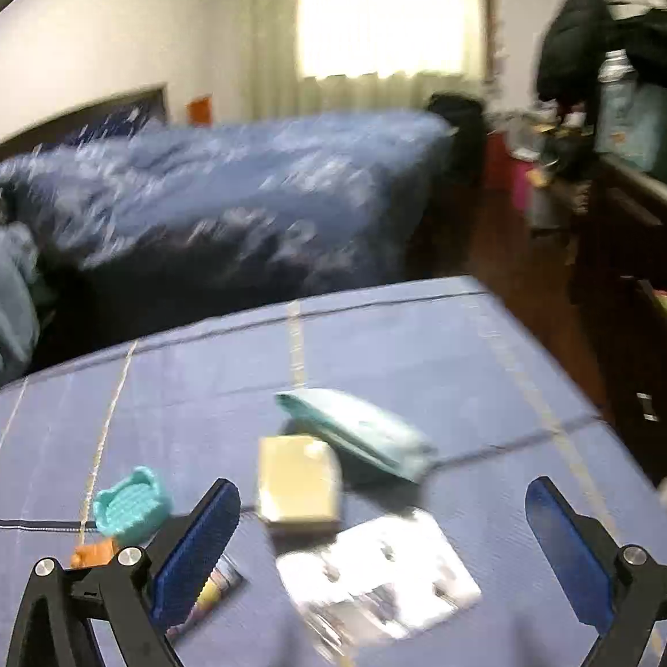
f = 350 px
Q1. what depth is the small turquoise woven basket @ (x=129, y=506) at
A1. 15.5 centimetres

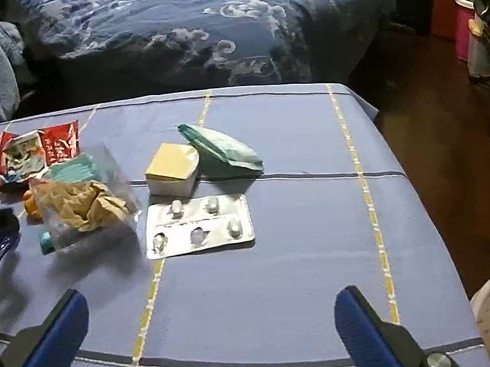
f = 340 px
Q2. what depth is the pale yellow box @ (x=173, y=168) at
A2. 28.6 centimetres

